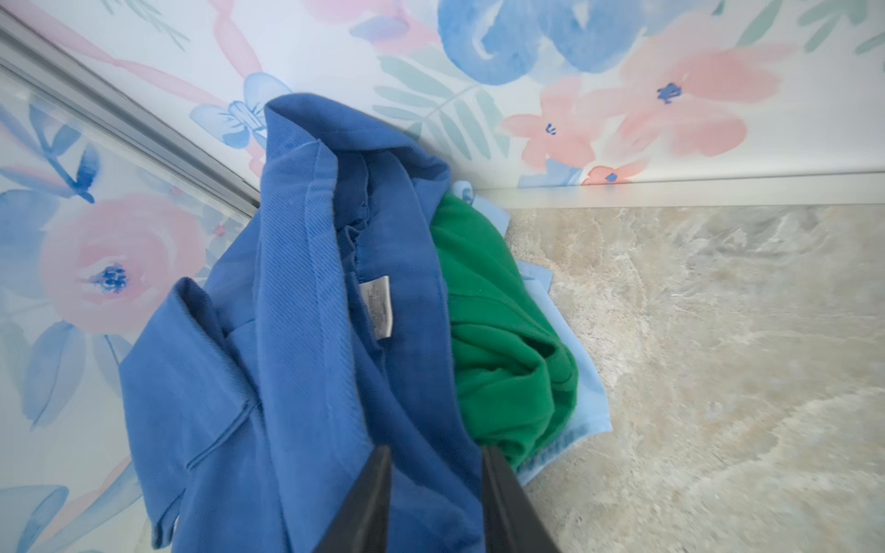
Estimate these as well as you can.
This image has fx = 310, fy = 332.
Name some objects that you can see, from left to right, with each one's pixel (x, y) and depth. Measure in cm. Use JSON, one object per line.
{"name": "green cloth garment", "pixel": [516, 382], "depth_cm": 14.2}
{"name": "light blue cloth", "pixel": [591, 416], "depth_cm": 17.1}

